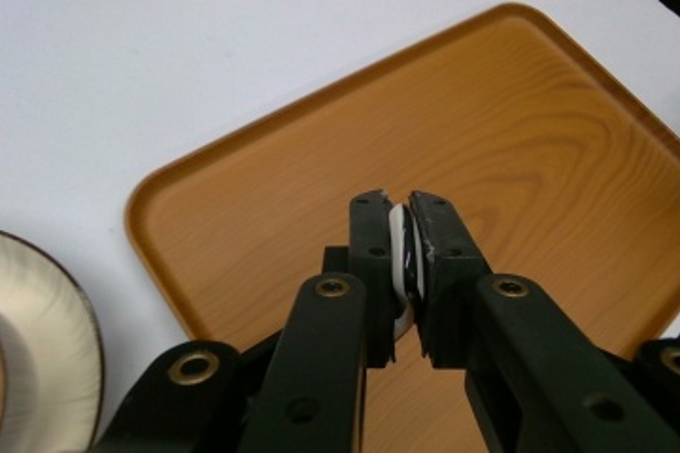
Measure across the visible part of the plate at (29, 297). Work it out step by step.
Actual size ~ 4.1 cm
Opposite edges: (1, 342), (96, 325)
Size in pixels = sqrt((96 - 1)**2 + (342 - 325)**2) = 97 px
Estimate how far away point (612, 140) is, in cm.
33.6
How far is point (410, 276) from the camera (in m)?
0.092
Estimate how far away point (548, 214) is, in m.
0.294
